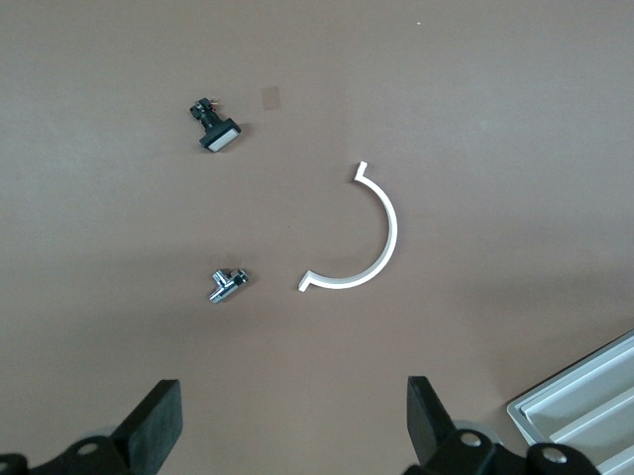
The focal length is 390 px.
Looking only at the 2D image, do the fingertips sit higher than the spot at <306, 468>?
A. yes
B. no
A
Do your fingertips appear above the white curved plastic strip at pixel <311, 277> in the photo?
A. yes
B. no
B
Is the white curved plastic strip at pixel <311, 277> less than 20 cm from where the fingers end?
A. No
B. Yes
A
